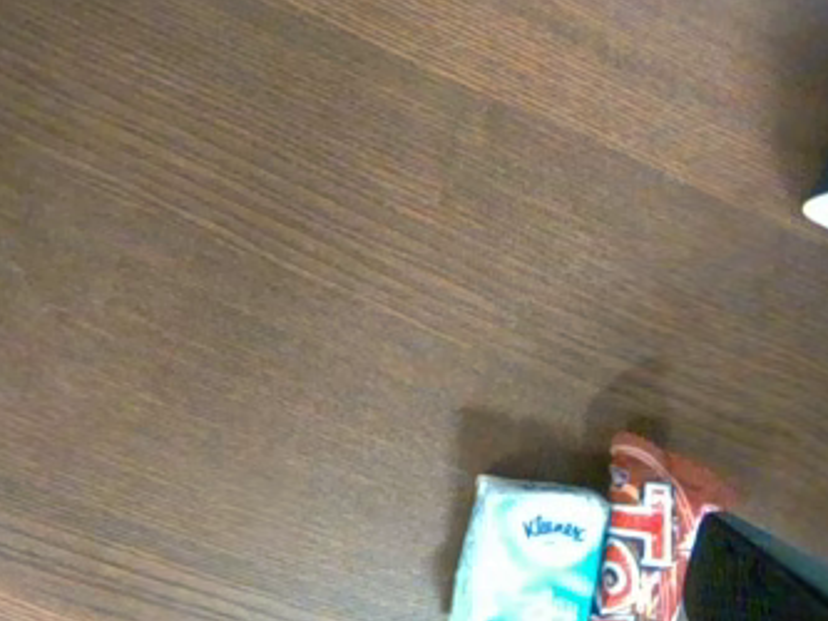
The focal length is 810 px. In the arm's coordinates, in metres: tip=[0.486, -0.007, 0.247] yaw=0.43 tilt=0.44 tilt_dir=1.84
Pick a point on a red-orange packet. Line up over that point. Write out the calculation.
Red-orange packet: pixel (667, 490)
Where the gripper would land: (248, 346)
Gap right in the picture ≈ 0.174 m
Gap up in the picture ≈ -0.057 m
Picture right, in the arm's axes = (cos(yaw), sin(yaw)) = (cos(0.43), sin(0.43)) = (0.909, 0.417)
Picture up, in the arm's axes = (-sin(yaw), cos(yaw)) = (-0.417, 0.909)
Move = gap right × picture right + gap up × picture up = 0.174 × (0.909, 0.417) + (-0.057) × (-0.417, 0.909) = (0.182, 0.021) m
Goal = tip + move = (0.486, -0.007) + (0.182, 0.021) = (0.668, 0.014) m
Length of the move = √(0.182² + 0.021²) = 0.183 m
Lined up to begin with (within 0.02 m)? 0.183 ≥ 0.02, so no
